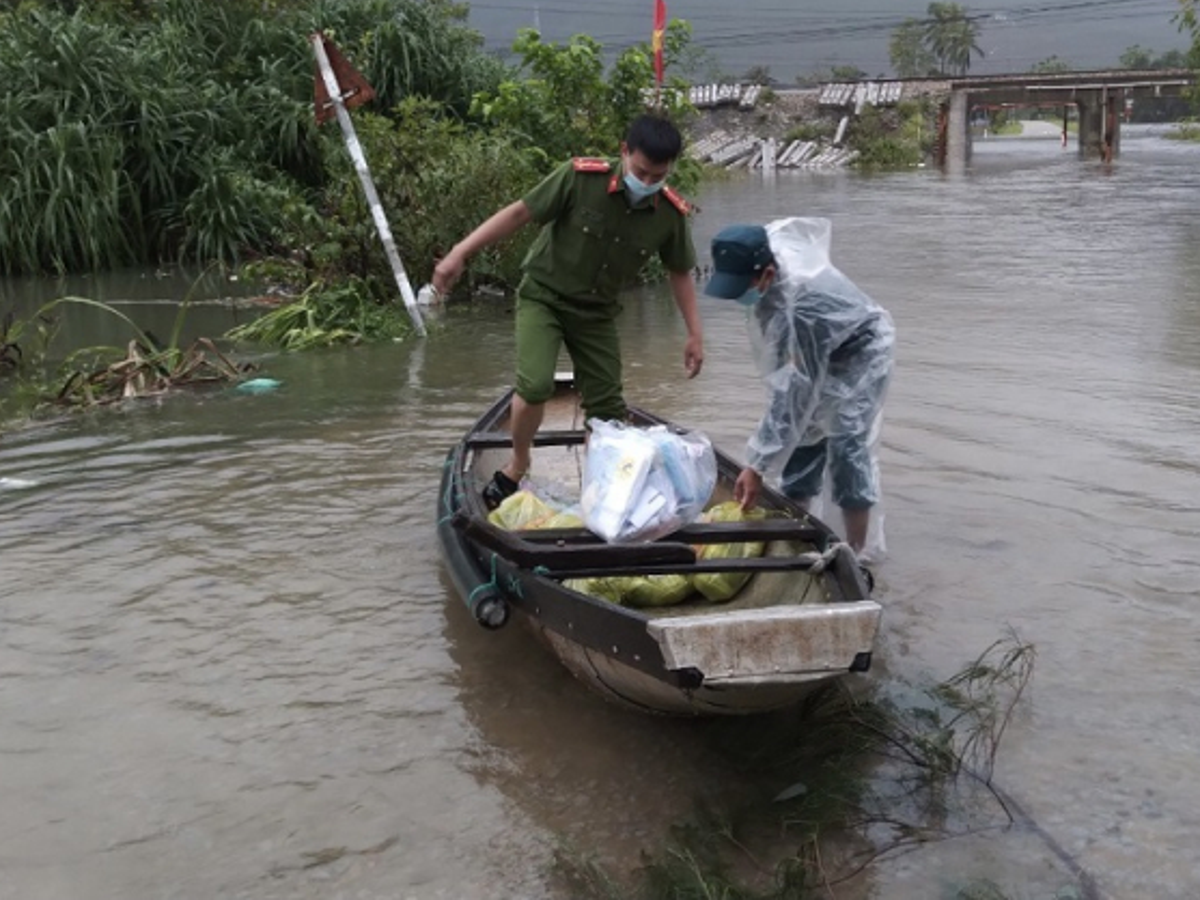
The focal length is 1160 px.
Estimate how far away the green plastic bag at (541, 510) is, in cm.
426.2
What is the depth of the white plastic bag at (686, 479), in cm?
399.6
